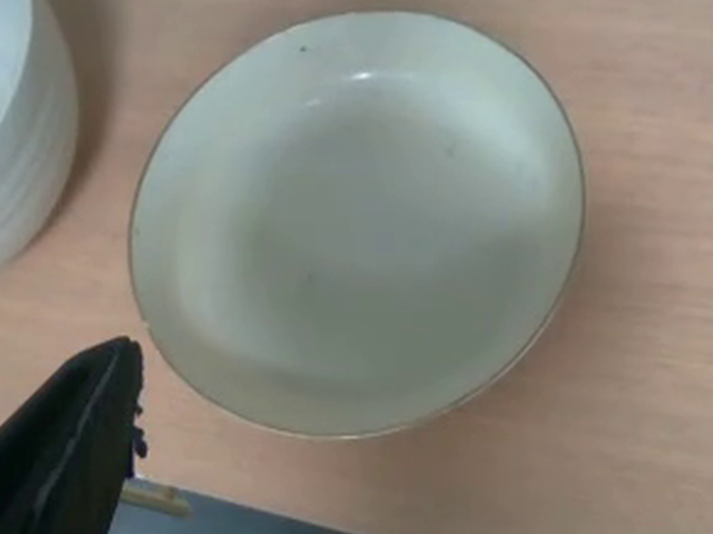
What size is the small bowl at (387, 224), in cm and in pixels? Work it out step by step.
Physical size ≈ 14.6 cm
Edges: (131, 224), (581, 224)
Apparent size = 581 - 131 = 450 px
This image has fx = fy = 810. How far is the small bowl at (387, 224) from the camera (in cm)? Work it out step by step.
Depth = focal length * physical size / apparent size = 810 * 14.6 / 450 = 26.3 cm
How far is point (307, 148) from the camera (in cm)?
28.9
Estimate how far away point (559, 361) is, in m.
0.253
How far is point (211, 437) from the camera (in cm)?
27.1
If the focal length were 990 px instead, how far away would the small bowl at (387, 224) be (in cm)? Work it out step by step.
Depth = focal length * physical size / apparent size = 990 * 14.6 / 450 = 32.1 cm
